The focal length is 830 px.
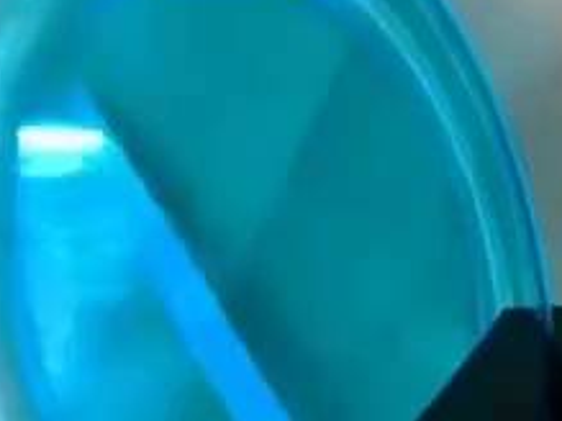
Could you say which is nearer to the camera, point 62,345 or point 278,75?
point 278,75

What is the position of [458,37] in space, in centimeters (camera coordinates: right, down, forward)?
(2.6, -2.5, 11.9)

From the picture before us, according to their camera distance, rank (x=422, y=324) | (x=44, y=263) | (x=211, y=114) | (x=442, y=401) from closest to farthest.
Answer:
(x=442, y=401) → (x=422, y=324) → (x=211, y=114) → (x=44, y=263)

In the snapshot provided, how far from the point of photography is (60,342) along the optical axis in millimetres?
184

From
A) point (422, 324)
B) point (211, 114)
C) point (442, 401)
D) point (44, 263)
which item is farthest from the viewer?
point (44, 263)

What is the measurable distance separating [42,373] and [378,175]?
0.096m

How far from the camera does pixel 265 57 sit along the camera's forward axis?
0.140 meters

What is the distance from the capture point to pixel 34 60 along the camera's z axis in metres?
0.176

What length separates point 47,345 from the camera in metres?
0.187

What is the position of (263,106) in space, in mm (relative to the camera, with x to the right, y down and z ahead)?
(-2, -17, 142)

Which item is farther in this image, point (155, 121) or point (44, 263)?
point (44, 263)

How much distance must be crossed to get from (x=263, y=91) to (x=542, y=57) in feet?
0.159

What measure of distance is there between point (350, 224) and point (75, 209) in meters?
0.065

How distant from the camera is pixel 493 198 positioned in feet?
0.387

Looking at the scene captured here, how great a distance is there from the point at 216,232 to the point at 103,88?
3.6 centimetres

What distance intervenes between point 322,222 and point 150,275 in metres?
0.042

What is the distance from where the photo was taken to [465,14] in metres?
0.120

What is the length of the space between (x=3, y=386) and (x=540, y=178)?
13.1 cm

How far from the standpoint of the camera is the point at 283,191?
142mm

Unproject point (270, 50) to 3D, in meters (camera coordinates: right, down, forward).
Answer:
(-0.001, -0.026, 0.140)

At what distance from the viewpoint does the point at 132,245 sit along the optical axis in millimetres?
167

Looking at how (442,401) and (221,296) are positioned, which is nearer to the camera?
(442,401)

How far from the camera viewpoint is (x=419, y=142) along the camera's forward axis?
0.125 metres
